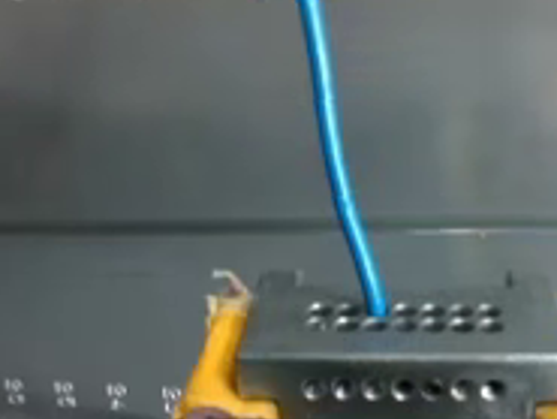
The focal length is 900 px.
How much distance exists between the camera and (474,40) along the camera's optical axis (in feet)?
0.735

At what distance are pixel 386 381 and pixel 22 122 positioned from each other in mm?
201

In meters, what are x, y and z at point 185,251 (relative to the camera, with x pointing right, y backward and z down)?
(-0.027, -0.273, 0.013)

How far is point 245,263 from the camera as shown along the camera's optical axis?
265mm

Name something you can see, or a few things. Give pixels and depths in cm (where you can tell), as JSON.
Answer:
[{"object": "blue cable", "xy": [332, 119]}, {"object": "black connector", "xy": [398, 339], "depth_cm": 11.7}]

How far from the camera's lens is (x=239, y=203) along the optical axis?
0.262m

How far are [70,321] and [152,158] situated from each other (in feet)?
0.209

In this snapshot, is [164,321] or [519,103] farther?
[164,321]

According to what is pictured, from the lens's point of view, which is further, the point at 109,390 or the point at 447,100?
the point at 109,390

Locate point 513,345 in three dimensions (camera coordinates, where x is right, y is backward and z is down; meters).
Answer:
(0.030, -0.114, 0.018)

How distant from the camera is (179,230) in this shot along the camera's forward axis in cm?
27.3

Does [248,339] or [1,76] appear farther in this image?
[1,76]

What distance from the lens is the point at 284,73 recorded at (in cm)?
24.8

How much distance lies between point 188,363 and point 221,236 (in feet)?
0.142

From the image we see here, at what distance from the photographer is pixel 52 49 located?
0.278m

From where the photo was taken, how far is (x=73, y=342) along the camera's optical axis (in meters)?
0.298

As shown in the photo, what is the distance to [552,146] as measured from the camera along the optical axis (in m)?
0.220

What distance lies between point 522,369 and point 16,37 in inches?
8.41
